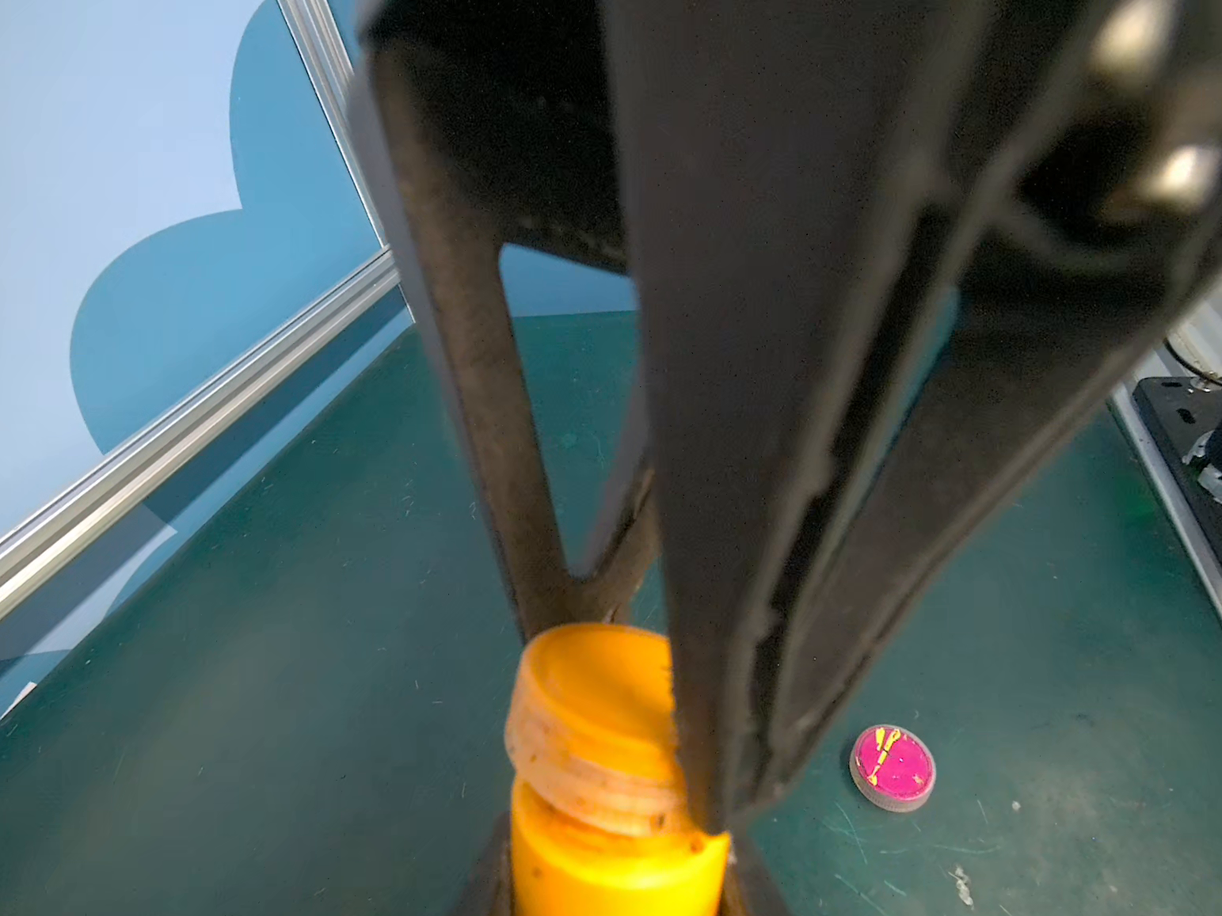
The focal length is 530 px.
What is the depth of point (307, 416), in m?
0.56
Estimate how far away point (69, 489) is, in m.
0.40
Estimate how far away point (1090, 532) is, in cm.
31.1
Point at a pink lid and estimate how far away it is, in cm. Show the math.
Pixel: (893, 766)
Edges: (874, 804), (910, 732)
Size in the image = √((910 - 874)² + (804 - 732)²) = 80 px
Physical size ≈ 3.6 cm
Distance from the camera = focal length · physical size / size in the image = 530 · 3.6 / 80 = 23.9 cm
